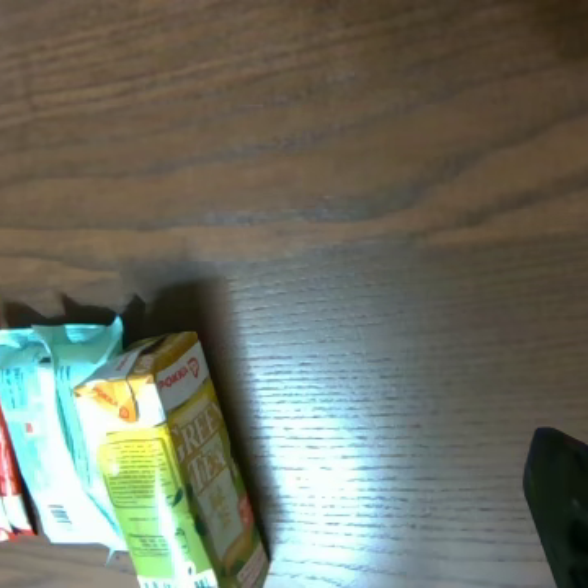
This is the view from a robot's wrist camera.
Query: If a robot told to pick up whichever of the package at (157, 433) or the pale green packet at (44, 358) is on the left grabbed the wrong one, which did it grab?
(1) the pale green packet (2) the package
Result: 2
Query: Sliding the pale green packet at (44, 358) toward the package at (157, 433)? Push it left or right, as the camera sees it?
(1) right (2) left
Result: 1
